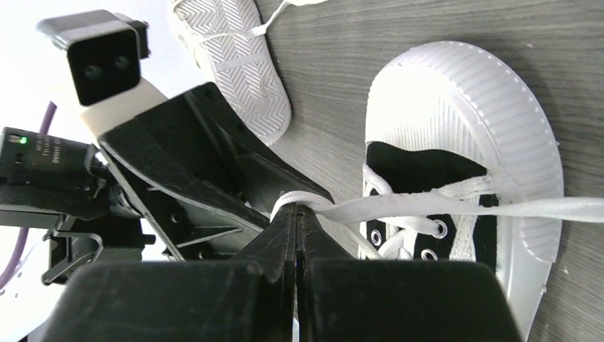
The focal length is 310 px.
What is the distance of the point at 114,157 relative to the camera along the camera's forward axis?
0.566ft

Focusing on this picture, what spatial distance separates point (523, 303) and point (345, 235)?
0.602 ft

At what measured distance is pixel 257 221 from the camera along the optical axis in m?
0.165

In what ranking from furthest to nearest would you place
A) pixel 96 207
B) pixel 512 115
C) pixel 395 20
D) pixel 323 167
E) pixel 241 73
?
pixel 241 73, pixel 323 167, pixel 96 207, pixel 395 20, pixel 512 115

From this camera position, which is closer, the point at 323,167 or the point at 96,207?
the point at 96,207

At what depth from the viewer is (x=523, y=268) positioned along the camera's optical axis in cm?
12.8

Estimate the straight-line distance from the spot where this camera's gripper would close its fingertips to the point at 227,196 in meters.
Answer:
0.045

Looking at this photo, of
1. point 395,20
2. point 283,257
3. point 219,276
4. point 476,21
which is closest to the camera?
point 219,276

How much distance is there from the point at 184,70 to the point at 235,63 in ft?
1.129

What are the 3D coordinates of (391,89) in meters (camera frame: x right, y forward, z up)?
(0.044, 0.155, 0.042)

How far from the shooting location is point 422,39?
178 millimetres

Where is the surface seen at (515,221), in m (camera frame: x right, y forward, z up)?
(0.085, 0.123, -0.020)

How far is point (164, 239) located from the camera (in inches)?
7.42

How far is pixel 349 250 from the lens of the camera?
312 mm

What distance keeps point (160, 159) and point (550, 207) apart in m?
0.185

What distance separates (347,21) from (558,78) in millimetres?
150

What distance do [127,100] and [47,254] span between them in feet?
0.614

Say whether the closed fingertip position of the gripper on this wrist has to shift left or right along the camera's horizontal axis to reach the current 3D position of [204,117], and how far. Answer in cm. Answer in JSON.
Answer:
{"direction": "left", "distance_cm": 6.3}

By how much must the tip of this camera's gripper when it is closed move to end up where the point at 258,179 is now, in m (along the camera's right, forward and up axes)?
(-0.026, 0.054, 0.012)

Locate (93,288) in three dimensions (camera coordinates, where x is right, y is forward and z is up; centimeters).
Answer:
(-2.2, 3.2, -1.2)

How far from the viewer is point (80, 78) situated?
165mm

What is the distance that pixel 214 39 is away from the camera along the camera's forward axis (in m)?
0.346

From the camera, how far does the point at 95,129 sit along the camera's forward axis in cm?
17.7

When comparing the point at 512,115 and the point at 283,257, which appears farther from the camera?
the point at 512,115

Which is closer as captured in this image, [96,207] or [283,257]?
[283,257]

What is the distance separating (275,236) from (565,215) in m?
0.115

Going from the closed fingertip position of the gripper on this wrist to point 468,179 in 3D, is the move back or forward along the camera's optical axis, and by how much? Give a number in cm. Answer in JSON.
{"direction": "back", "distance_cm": 2.2}
